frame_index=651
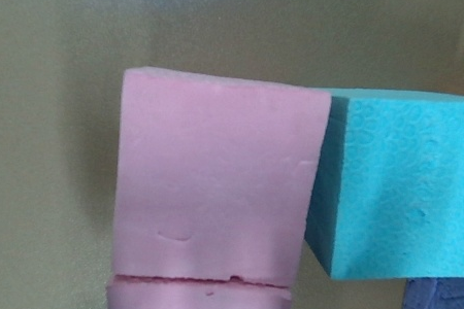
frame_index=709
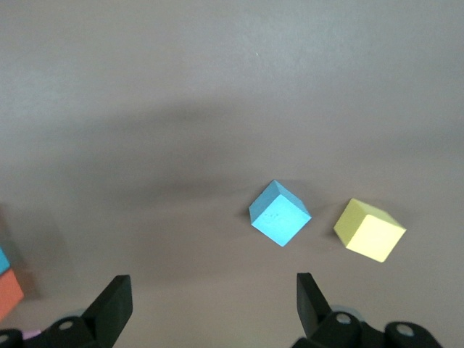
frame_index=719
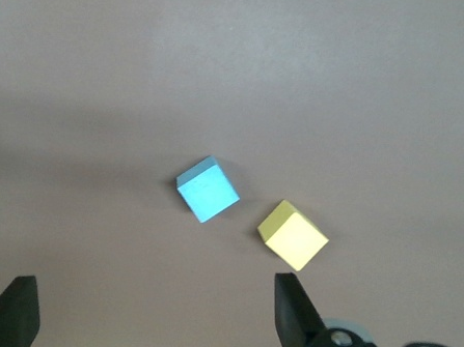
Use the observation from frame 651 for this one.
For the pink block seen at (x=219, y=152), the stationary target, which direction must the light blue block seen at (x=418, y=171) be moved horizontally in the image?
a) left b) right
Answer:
a
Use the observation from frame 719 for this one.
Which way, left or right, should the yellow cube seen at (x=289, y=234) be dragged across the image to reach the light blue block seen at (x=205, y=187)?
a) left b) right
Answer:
a
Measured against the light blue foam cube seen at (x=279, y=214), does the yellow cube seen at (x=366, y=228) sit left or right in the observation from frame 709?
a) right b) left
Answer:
a
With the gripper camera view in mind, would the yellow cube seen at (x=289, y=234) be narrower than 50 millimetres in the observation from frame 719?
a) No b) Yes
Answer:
a
